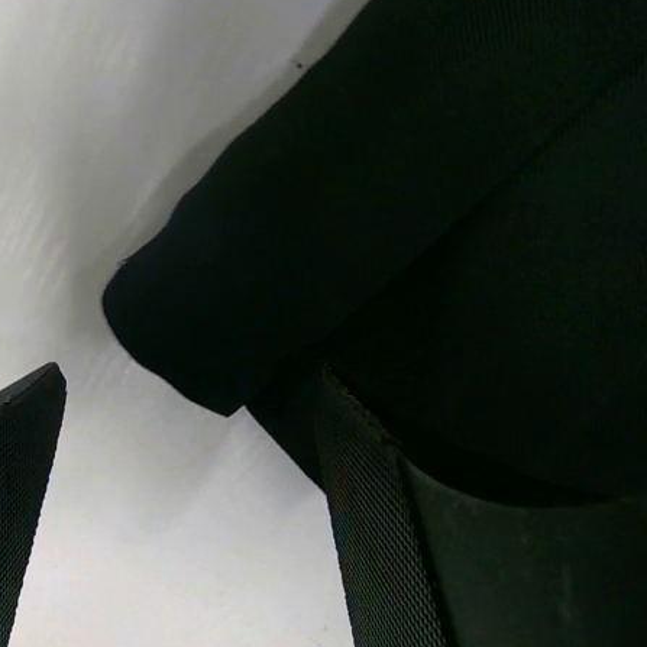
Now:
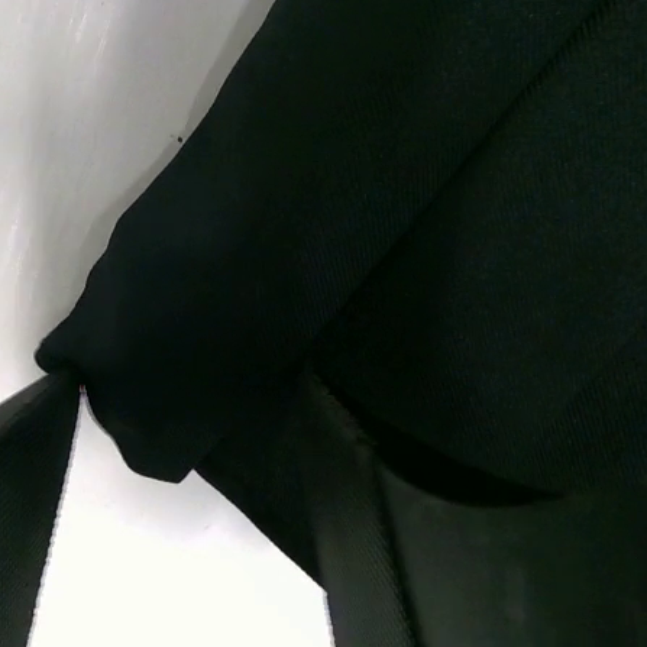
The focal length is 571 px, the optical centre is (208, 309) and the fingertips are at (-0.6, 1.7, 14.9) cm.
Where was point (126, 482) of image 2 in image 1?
[176, 403]
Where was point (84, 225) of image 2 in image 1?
[187, 142]
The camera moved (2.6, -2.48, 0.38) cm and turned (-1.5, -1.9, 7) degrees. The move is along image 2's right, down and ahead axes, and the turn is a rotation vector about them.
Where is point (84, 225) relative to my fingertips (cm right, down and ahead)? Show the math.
In image 1: (187, 142)
Lens distortion: small
Corrected for the turn = (187, 142) rotated by (1.5, 1.9, -7) degrees = (185, 129)
Disparity in x = 185 − 84 = 101 px
Pixels from centre = 185 − 208 = -23 px
Depth = (focal length × move right − pixels from centre × move ahead) / disparity = (571 × 2.6 − (-23) × 0.38) / 101 = (1484.6 − (-8.74)) / 101 = 1493.34 / 101 = 14.8 cm
Right of the camera = (x − centre x) × depth / focal length = (84 − 208) × 14.8 / 571 = -3.2 cm
Down from the camera = (y − centre y) × depth / focal length = (225 − 309) × 14.8 / 571 = -2.2 cm
From the fingertips = (right, down, depth) − fingertips = (-3.2, -2.2, 14.8) − (-0.6, 1.7, 14.9) = (-2.6, -3.9, -0.1) cm
Would closing now pinch that exact spot? no
